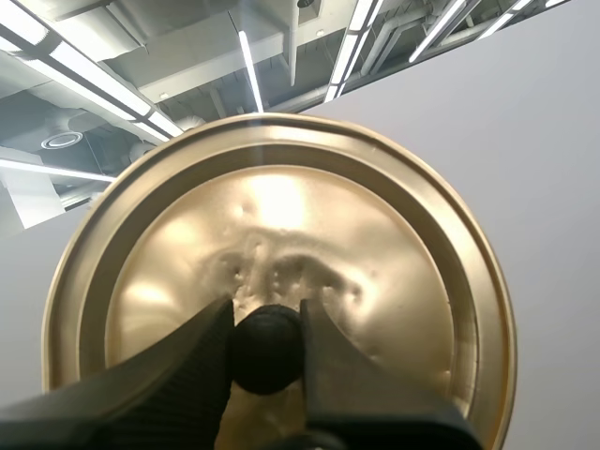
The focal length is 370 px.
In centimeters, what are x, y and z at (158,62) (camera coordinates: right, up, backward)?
(-98.7, 107.4, -241.7)

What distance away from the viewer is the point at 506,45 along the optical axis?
484 mm

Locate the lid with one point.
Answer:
(281, 217)

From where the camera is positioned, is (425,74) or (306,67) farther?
(306,67)

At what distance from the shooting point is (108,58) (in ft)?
7.093

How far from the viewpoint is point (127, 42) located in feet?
6.866

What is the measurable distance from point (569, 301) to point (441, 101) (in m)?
0.272

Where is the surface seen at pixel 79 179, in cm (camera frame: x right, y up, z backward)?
(-191.0, 36.4, -303.4)

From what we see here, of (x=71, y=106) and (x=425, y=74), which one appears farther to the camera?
(x=71, y=106)

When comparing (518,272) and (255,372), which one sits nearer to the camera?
(255,372)

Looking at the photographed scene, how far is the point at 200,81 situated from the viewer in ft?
9.164

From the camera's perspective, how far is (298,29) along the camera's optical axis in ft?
8.846

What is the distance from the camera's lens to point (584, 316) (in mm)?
384

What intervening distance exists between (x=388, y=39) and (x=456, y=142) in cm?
348.7

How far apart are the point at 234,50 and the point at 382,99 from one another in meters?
2.466

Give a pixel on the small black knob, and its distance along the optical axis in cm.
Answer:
(266, 349), 11.5 cm

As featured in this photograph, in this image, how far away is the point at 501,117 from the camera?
0.446 metres

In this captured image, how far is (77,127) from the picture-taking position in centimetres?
261.6

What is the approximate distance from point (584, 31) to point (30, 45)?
1401 mm
